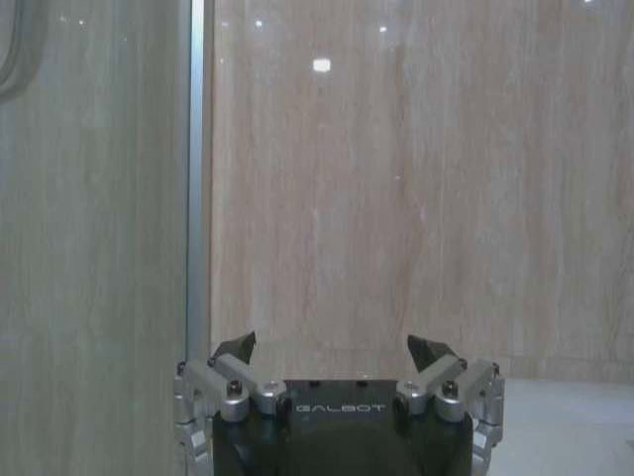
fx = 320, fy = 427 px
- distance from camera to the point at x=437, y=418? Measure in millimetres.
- 116 millimetres
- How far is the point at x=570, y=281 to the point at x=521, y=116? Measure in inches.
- 8.7 inches
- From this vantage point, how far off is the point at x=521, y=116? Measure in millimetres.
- 534 millimetres
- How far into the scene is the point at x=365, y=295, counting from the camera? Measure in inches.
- 20.7 inches
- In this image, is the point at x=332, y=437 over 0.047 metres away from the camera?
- yes
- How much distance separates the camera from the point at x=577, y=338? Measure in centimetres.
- 51.2 centimetres
